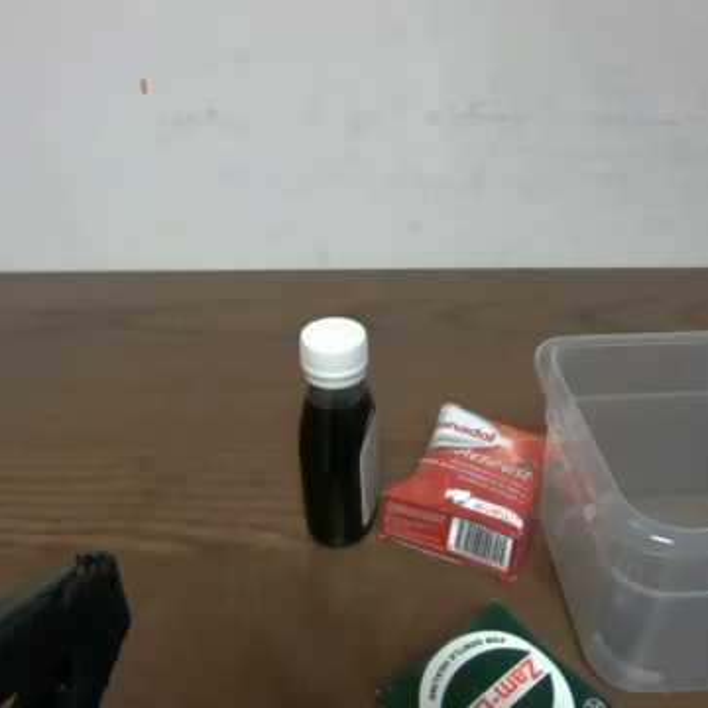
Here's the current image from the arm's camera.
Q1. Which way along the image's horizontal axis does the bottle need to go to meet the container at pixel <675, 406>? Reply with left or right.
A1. Right.

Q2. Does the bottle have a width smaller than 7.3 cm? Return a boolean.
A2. True

